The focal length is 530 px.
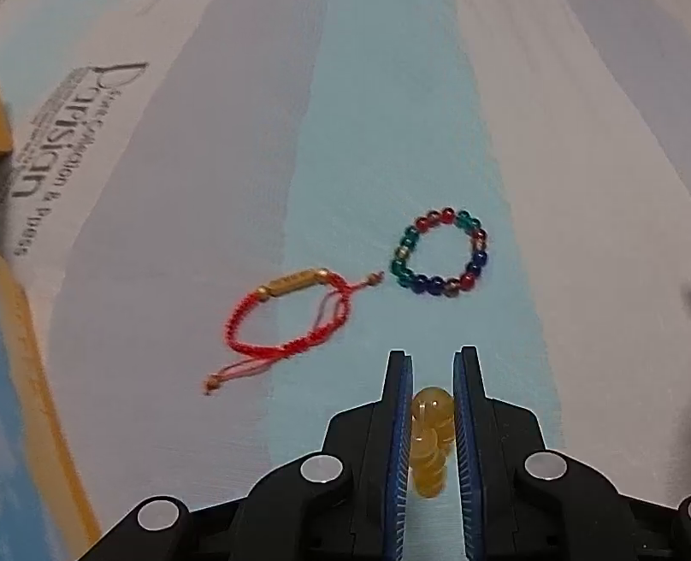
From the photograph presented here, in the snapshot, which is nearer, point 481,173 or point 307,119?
point 481,173

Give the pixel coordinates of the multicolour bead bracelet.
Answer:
(440, 252)

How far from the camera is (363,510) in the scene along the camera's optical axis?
73 mm

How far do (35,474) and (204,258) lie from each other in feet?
0.57

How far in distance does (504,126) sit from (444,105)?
55 millimetres

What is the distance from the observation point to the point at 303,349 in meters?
0.28

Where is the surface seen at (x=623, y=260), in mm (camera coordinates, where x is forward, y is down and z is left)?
(308, -11, -180)

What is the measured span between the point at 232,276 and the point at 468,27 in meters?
0.38

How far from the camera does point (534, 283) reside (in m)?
0.30

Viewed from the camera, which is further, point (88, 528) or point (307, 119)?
point (307, 119)

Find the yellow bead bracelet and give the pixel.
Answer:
(432, 440)

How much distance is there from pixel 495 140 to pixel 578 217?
9.5 cm

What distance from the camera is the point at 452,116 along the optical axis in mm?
406

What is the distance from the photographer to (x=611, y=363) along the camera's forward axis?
0.27m

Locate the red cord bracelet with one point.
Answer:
(289, 312)

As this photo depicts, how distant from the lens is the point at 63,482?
227mm

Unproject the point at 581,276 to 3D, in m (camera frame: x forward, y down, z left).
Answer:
(0.304, -0.001, -0.146)

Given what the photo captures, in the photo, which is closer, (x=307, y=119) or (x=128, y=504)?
(x=128, y=504)

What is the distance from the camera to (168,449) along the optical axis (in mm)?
255

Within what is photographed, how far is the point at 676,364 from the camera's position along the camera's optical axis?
0.26 metres
